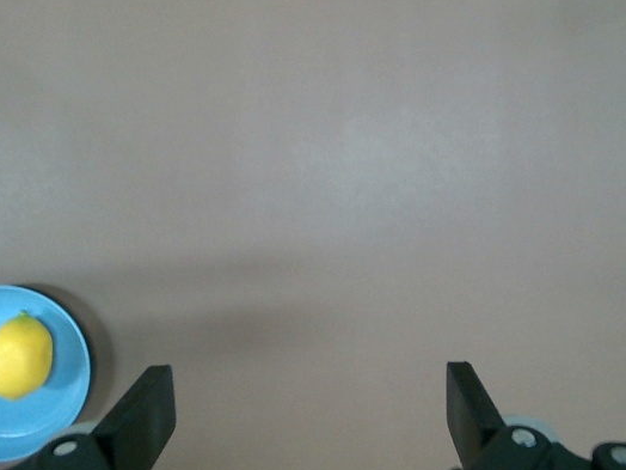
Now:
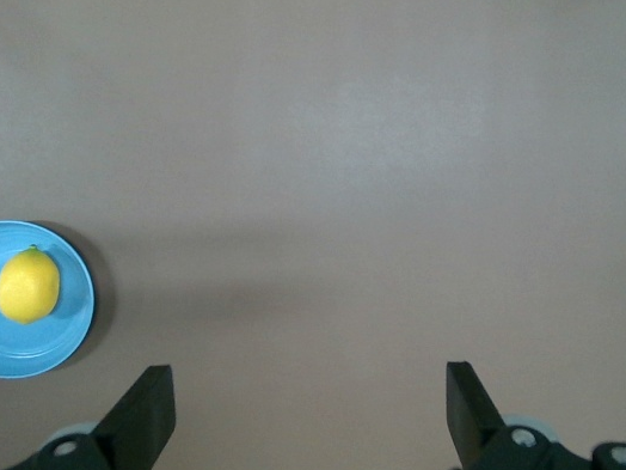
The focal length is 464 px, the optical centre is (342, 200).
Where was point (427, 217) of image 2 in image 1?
[445, 256]
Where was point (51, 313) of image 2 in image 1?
[45, 385]
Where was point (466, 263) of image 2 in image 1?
[491, 304]
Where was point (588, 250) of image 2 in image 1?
[621, 282]
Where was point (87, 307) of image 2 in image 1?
[84, 375]
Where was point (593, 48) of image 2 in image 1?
[608, 68]
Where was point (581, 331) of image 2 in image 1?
[621, 371]
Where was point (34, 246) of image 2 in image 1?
[24, 312]
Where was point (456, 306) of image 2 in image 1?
[484, 351]
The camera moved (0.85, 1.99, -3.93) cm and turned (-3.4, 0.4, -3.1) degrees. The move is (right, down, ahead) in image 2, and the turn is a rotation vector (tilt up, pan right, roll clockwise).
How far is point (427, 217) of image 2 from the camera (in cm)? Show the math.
In image 1: (445, 256)
Lens distortion: small
Without the rotation = (445, 256) rotated by (3.4, -0.4, 3.1) degrees = (439, 234)
Parallax in y = 234 - 217 = 17 px
Pixels from centre = 234 - 200 = 34 px
Depth = (focal length · move down - pixels from centre · move ahead) / parallax = (464 · 1.99 - 34 · (-3.93)) / 17 = (923.36 - (-133.62)) / 17 = 1056.98 / 17 = 62.2 cm
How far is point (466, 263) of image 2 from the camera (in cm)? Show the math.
In image 1: (491, 304)
Lens distortion: small
Without the rotation = (491, 304) rotated by (3.4, -0.4, 3.1) degrees = (481, 283)
Parallax in y = 283 - 263 = 20 px
Pixels from centre = 283 - 200 = 83 px
Depth = (focal length · move down - pixels from centre · move ahead) / parallax = (464 · 1.99 - 83 · (-3.93)) / 20 = (923.36 - (-326.19)) / 20 = 1249.55 / 20 = 62.5 cm
